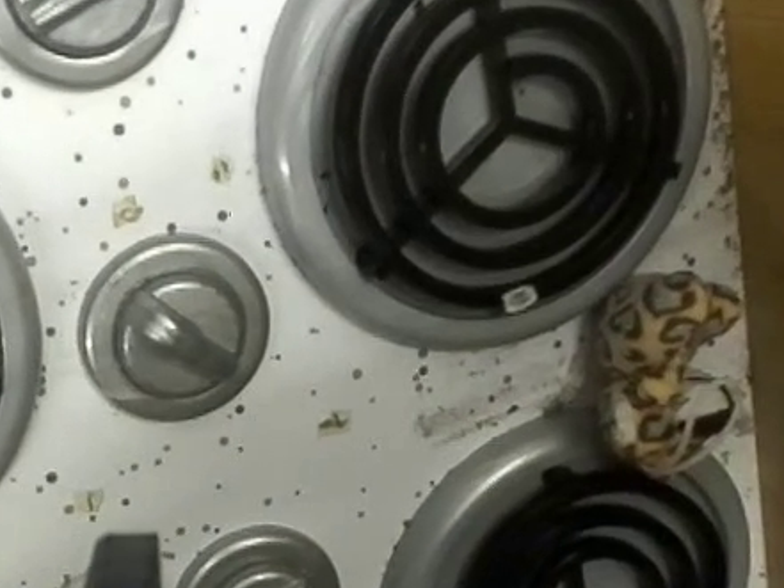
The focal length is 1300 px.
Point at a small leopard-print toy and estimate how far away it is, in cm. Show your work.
Pixel: (665, 313)
Opposite edges: (669, 274), (669, 476)
Apparent span = 476 - 274 = 202 px
Physical span ≈ 6.1 cm
Depth = focal length · physical span / apparent span = 1300 · 6.1 / 202 = 39.3 cm
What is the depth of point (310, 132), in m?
0.34
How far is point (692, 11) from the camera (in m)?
0.36
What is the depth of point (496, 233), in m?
0.37
